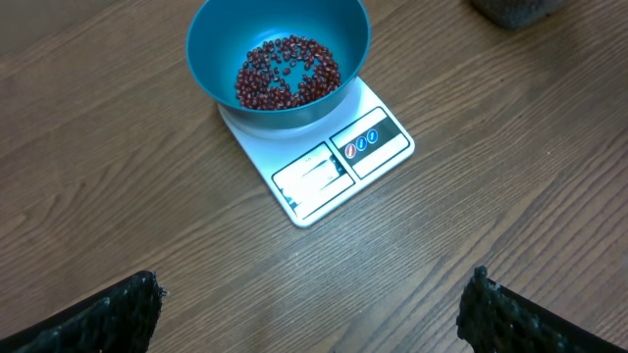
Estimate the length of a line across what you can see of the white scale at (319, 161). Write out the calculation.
Real size ≈ 15.0 cm
Edge pixels: (258, 170), (373, 93)
Size in pixels = √((373 - 258)² + (170 - 93)²) = 138 px
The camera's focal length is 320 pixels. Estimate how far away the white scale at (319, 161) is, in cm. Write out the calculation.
Distance = focal length × real size / size in pixels = 320 × 15.0 / 138 = 34.8 cm
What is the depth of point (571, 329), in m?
0.062
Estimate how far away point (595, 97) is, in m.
0.358
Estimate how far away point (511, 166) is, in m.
0.335
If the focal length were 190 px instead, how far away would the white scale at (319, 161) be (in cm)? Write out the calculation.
Distance = focal length × real size / size in pixels = 190 × 15.0 / 138 = 20.7 cm
